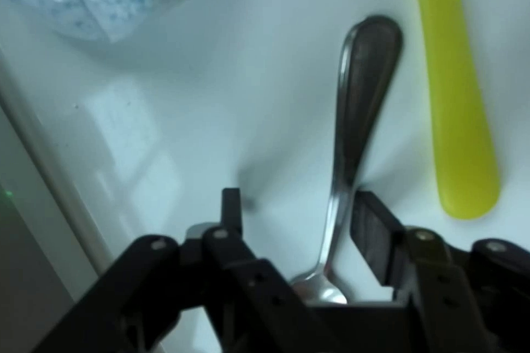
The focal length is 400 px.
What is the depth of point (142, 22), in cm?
12.9
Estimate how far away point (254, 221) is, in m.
0.179
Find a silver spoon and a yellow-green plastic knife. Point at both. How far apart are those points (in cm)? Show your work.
Silver spoon: pixel (371, 49), depth ≈ 13.8 cm
Yellow-green plastic knife: pixel (463, 147), depth ≈ 14.8 cm
Difference across the image ≈ 5.0 cm
Depth difference = 14.8 − 13.8 = 1.0 cm
Distance = √(difference across the image² + depth difference²) = √(5.0² + 1.0²) = 5.1 cm
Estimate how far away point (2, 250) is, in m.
0.163
